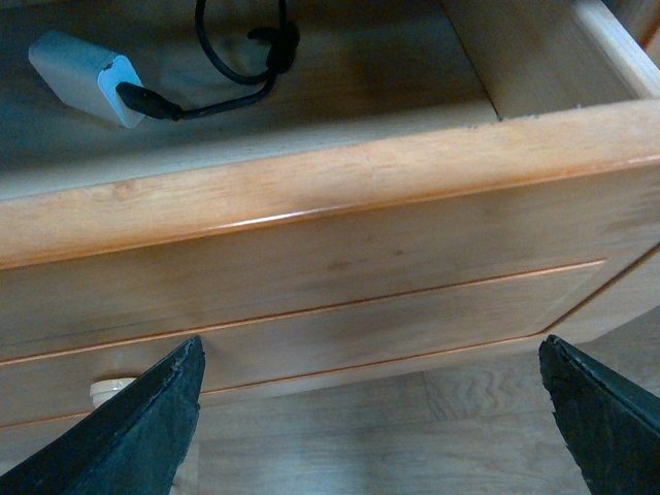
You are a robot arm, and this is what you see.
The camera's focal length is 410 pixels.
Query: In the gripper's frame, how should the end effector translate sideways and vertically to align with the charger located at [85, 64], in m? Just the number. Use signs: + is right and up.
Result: [-0.132, 0.049]
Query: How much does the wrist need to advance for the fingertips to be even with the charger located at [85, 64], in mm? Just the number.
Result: 149
